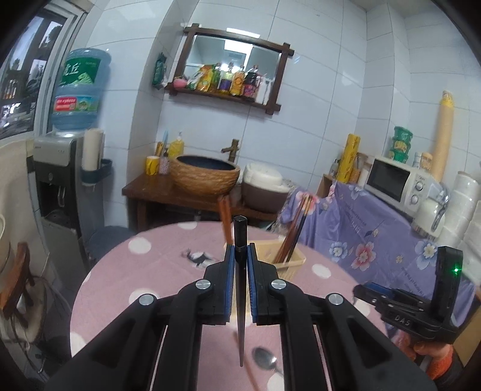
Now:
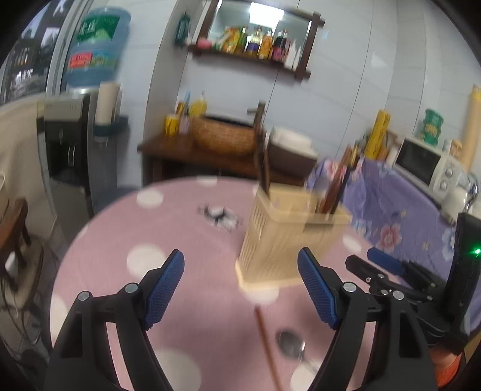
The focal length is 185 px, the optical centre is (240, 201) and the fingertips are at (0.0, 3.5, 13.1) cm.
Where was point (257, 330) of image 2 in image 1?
[236, 349]
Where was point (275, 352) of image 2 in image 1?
[252, 364]
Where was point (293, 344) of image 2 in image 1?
[265, 357]
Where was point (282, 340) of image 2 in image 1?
[256, 355]
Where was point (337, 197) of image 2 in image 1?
[294, 242]
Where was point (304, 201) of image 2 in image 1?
[266, 247]
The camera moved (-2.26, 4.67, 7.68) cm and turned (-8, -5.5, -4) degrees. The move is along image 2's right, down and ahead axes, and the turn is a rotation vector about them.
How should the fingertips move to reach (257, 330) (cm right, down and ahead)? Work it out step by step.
In image 1: (236, 349)
Lens distortion: too large to triangulate
Estimated depth ≈ 21.5 cm
Right of the camera ≈ 2.3 cm
Down from the camera ≈ 18.3 cm
Offset = (right, down, depth) - fingertips = (2.3, 18.3, 21.5) - (0.0, 3.5, 13.1) = (2.3, 14.8, 8.4) cm
Would closing now pinch that exact spot? no
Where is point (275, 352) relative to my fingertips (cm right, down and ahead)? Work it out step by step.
In image 1: (252, 364)
Lens distortion: too large to triangulate
Estimated depth ≈ 18.7 cm
Right of the camera ≈ 4.7 cm
Down from the camera ≈ 20.5 cm
Offset = (right, down, depth) - fingertips = (4.7, 20.5, 18.7) - (0.0, 3.5, 13.1) = (4.7, 17.0, 5.6) cm
Would closing now pinch that exact spot? no
